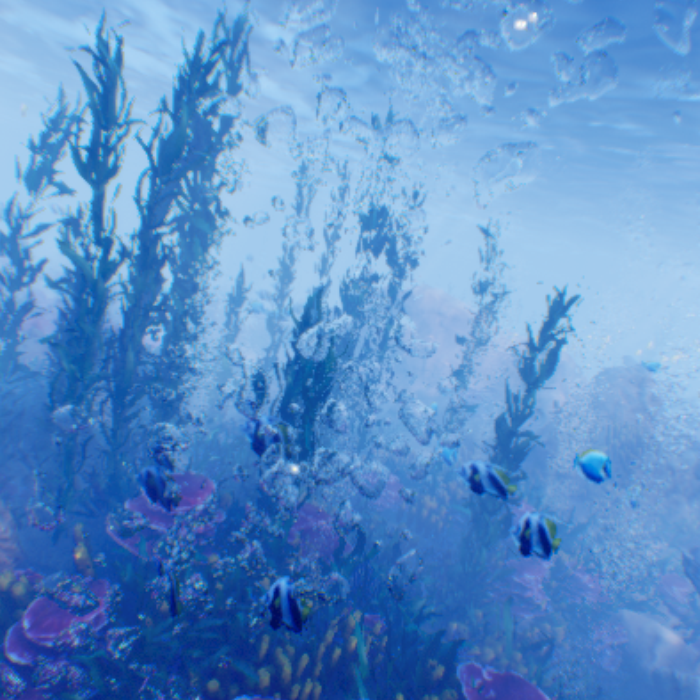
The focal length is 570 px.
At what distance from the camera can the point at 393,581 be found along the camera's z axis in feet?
29.1

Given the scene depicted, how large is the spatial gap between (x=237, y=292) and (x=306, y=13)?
30.4 feet

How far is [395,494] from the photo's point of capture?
45.5 feet

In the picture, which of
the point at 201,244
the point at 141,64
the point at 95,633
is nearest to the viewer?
the point at 95,633

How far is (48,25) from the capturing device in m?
25.9

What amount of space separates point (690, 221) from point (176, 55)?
28537mm

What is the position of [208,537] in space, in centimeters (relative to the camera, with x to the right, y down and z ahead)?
(-209, 281, 838)

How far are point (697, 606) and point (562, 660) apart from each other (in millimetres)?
4186

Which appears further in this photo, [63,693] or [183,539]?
[183,539]

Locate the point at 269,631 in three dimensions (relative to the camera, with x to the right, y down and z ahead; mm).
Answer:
(-1035, 3657, 7199)

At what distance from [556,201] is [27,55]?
31.9 metres

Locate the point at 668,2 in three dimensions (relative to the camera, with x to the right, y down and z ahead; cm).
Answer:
(692, -747, 1249)

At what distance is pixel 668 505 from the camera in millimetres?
15470

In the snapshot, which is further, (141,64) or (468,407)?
(141,64)

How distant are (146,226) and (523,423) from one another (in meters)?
17.5

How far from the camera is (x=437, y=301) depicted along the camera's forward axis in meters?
25.4

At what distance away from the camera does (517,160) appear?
28.8 meters

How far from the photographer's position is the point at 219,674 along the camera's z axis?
6348 millimetres

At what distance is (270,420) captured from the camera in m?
6.53

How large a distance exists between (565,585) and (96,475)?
9.92 metres

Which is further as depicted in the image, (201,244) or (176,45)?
(176,45)

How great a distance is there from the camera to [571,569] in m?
12.2

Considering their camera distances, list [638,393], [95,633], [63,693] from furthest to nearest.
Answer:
[638,393] > [95,633] > [63,693]
